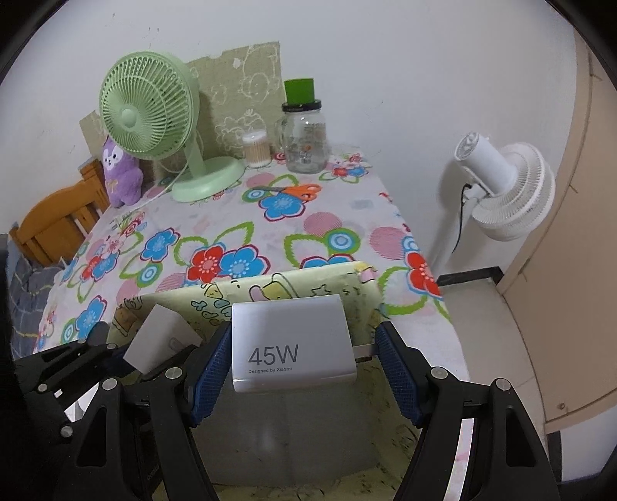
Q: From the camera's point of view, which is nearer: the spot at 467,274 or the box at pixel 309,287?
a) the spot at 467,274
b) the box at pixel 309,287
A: b)
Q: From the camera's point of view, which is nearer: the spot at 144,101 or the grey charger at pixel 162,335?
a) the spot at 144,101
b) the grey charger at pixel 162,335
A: b)
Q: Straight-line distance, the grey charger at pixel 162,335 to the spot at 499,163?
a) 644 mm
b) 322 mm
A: a)
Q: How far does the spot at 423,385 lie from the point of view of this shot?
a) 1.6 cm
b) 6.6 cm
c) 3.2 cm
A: b)
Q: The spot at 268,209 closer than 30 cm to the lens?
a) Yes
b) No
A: b)
